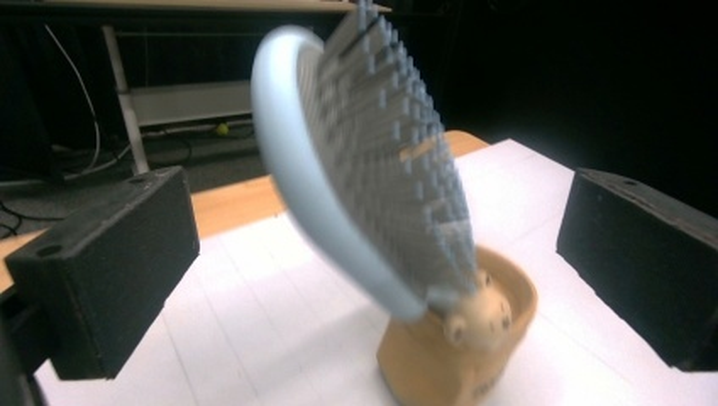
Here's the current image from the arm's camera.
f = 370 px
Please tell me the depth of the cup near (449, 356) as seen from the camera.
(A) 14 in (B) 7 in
(B)
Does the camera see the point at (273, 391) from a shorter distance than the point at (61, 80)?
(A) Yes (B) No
(A)
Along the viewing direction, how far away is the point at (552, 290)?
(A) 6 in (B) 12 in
(B)
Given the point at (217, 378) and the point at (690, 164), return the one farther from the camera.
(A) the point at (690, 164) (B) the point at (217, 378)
(A)
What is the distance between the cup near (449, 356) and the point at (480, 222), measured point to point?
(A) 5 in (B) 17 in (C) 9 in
(C)
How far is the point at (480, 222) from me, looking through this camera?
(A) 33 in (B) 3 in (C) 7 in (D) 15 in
(D)
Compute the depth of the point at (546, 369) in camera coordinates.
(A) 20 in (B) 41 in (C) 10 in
(C)
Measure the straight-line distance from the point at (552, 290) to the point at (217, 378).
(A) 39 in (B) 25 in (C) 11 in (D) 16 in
(C)
